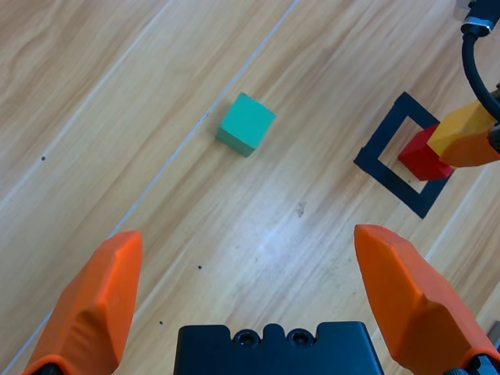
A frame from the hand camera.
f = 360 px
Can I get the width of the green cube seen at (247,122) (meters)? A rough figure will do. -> roughly 0.04m
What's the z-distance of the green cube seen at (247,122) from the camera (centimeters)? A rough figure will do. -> Close to 33cm.
